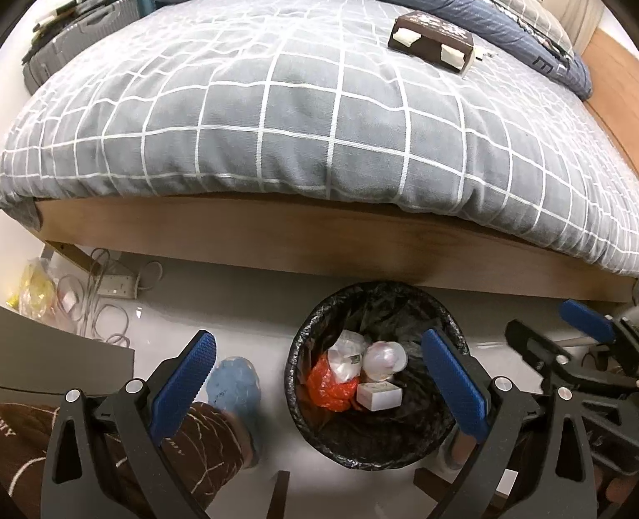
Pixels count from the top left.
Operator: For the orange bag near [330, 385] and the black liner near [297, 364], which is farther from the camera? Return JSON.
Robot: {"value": "orange bag"}
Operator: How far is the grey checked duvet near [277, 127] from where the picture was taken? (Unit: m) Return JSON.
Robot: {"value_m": 0.151}
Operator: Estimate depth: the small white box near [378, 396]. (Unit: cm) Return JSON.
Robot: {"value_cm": 42.4}
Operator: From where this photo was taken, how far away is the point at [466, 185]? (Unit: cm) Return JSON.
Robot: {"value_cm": 16.0}
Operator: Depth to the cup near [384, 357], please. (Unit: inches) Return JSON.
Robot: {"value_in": 17.3}
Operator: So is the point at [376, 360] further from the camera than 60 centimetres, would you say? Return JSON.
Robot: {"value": false}
